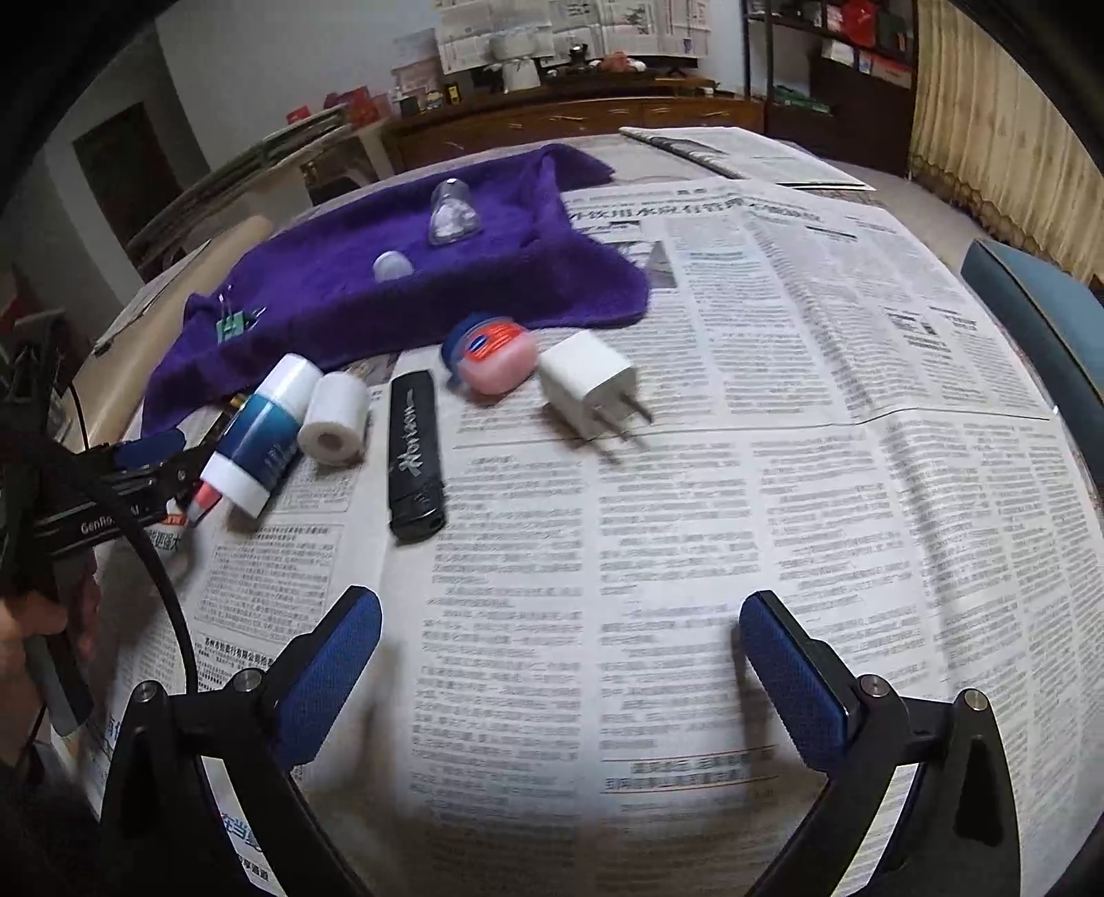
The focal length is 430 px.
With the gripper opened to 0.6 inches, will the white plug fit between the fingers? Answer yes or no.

No

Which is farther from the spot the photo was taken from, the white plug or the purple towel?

purple towel

